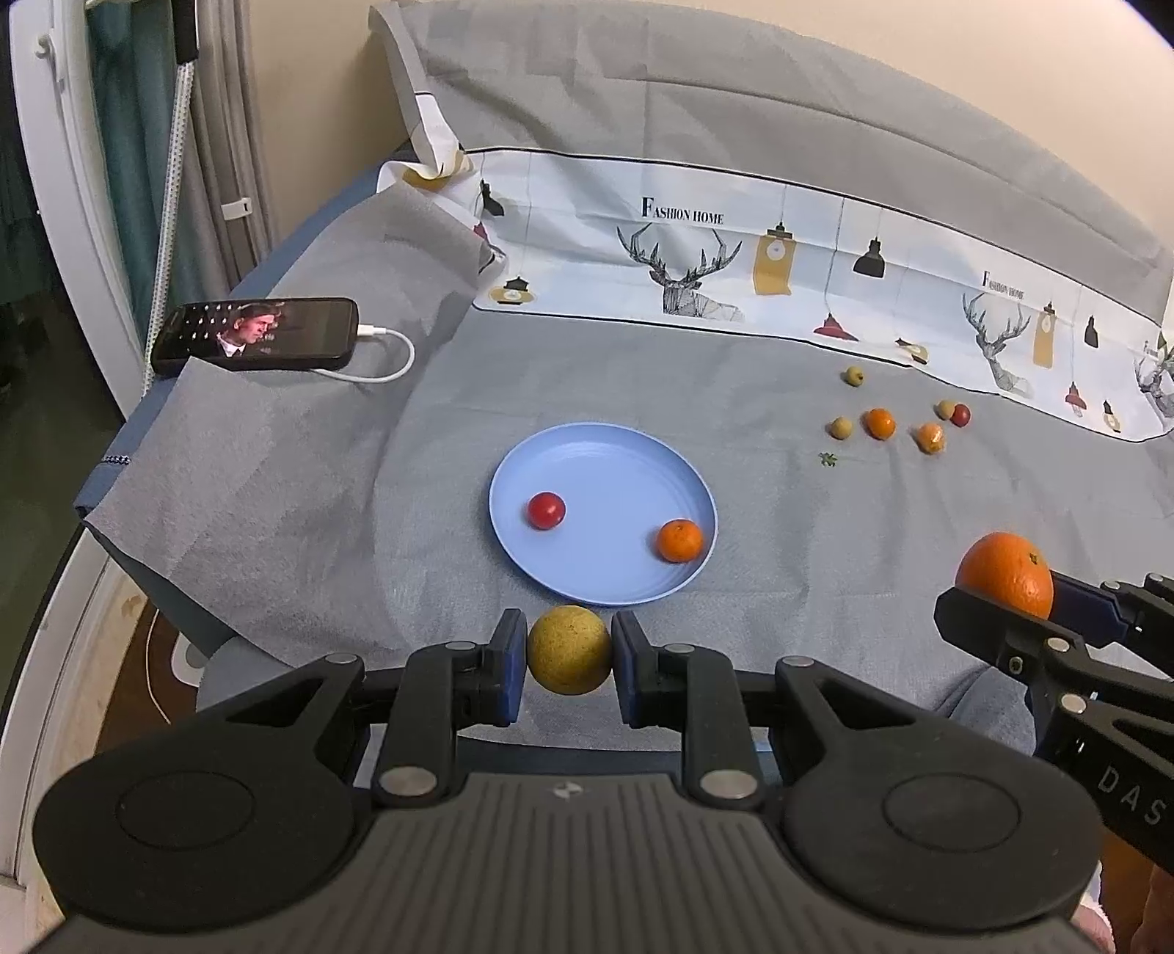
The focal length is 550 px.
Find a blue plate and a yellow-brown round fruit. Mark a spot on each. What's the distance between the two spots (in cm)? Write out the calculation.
Blue plate: at (621, 485), depth ~ 50.6 cm
Yellow-brown round fruit: at (569, 643), depth ~ 12.7 cm
Offset across the image ~ 6.3 cm
Depth offset = 50.6 - 12.7 = 37.9 cm
Straight-line distance = sqrt(offset across the image**2 + depth offset**2) = sqrt(6.3**2 + 37.9**2) = 38.4 cm
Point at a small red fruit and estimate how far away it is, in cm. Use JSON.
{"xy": [544, 508], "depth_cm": 45.7}
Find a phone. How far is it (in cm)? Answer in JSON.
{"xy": [263, 332], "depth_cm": 34.7}
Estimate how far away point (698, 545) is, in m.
0.447
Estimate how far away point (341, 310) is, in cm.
38.2
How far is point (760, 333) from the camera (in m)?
0.710
